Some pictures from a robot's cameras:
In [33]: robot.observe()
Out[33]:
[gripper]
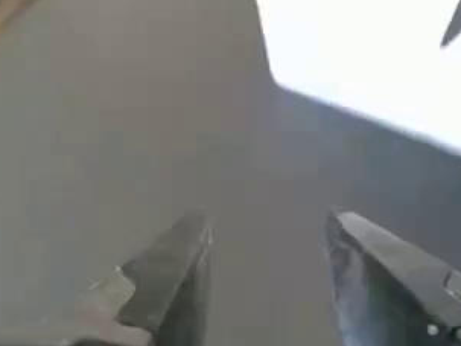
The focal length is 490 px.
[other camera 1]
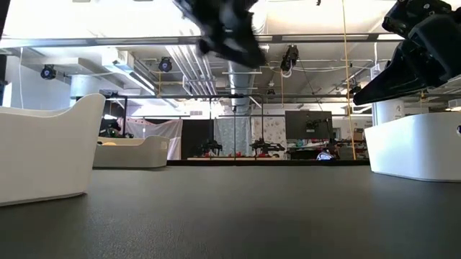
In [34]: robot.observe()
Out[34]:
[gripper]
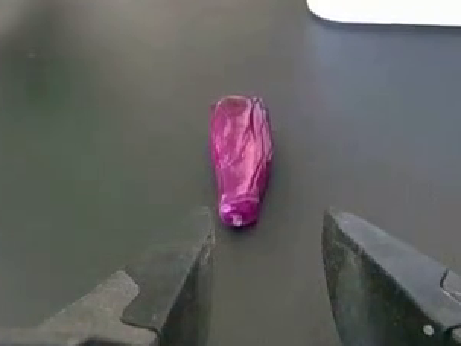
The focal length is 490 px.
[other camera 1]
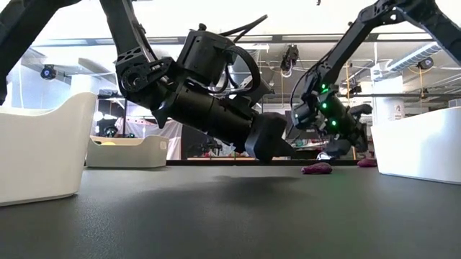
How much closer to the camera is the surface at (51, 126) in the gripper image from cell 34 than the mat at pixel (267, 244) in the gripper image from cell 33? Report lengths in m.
0.078
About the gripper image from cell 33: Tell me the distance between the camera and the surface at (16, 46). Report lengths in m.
0.398
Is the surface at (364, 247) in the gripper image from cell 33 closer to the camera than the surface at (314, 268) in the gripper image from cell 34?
Yes
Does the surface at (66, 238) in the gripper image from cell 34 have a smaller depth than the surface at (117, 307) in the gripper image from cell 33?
No
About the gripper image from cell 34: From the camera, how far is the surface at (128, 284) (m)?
0.071
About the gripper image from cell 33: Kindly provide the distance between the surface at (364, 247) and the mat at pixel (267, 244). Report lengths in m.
0.215
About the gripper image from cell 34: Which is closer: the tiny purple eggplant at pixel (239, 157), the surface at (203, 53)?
tiny purple eggplant at pixel (239, 157)
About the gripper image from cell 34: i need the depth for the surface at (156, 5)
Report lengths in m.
0.285
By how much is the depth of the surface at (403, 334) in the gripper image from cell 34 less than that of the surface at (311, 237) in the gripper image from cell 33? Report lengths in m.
0.227
